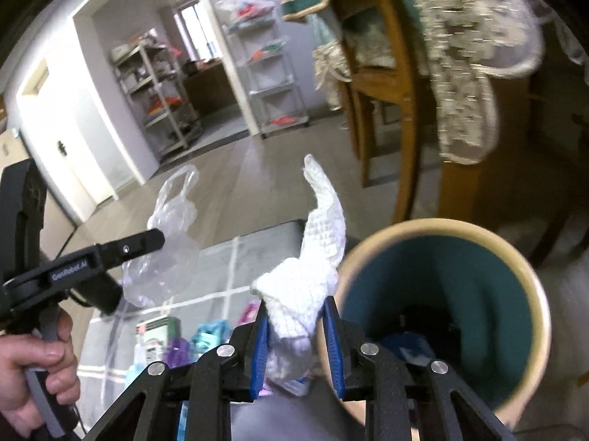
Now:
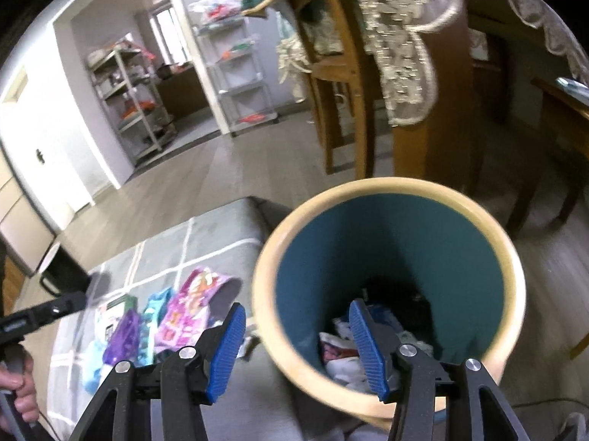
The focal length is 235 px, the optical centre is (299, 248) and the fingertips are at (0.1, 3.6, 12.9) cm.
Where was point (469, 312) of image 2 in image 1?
[498, 346]
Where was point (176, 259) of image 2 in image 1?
[222, 283]
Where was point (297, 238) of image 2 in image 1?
[357, 276]
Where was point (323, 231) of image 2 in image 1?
[376, 266]
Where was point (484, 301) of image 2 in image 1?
[512, 339]
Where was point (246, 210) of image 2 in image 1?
[296, 237]
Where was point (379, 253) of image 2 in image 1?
[421, 286]
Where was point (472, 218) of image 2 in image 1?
[510, 263]
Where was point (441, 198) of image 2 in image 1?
[486, 242]
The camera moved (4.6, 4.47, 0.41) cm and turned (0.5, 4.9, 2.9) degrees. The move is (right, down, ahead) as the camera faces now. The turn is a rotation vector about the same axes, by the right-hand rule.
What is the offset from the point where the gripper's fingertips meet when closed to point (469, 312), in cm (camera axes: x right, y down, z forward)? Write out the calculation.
Same point in image 1: (498, 346)
Lens distortion: too large to triangulate
Estimated depth ≈ 22.5 cm
Right of the camera ≈ 21.1 cm
Down from the camera ≈ 7.9 cm
From the fingertips = (right, down, depth) − fingertips = (21.1, 7.9, 22.5) − (0.1, 3.6, 12.9) = (21.0, 4.3, 9.6) cm
Between the fingers? no
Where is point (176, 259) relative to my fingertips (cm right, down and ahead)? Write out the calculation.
Same point in image 1: (222, 283)
Lens distortion: large, but it mostly cancels out here
Corrected for the turn = (222, 283) rotated by (-0.5, -4.9, -2.9) degrees = (201, 291)
Shift in y = 291 − 259 = 32 px
Pixels from centre = 291 − 248 = 43 px
Depth = (focal length × move down − pixels from centre × move ahead) ÷ shift = (235 × 4.47 − 43 × 0.41) ÷ 32 = (1050.45 − 17.63) ÷ 32 = 1032.82 ÷ 32 = 32.3 cm
Right of the camera ≈ -18.9 cm
Down from the camera ≈ 1.7 cm
From the fingertips = (right, down, depth) − fingertips = (-18.9, 1.7, 32.3) − (0.1, 3.6, 12.9) = (-19.0, -1.9, 19.4) cm
Between the fingers? no
